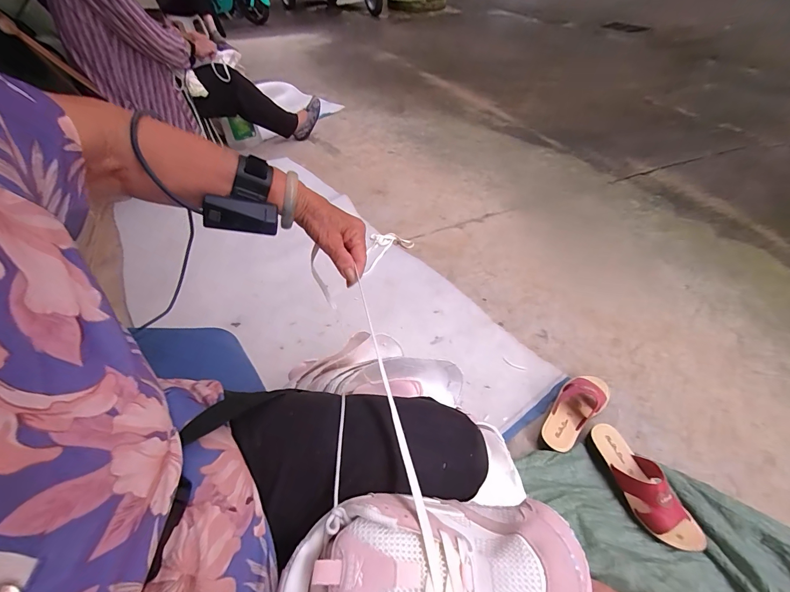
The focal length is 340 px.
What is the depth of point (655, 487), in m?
0.616
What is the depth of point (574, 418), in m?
0.724
